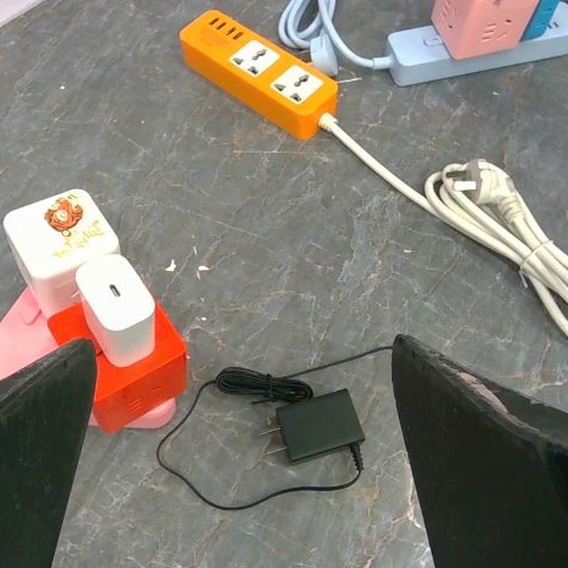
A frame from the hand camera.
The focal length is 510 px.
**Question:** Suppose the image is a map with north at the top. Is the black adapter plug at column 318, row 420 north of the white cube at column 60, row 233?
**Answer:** No.

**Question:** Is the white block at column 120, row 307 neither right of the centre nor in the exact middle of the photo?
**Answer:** Yes.

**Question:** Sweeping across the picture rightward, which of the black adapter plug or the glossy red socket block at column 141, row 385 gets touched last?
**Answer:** The black adapter plug.

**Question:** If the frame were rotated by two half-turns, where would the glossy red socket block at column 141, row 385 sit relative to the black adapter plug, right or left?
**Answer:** Left.

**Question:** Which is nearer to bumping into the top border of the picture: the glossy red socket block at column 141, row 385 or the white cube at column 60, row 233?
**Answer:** The white cube.

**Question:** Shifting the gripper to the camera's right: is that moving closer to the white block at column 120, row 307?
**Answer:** No.

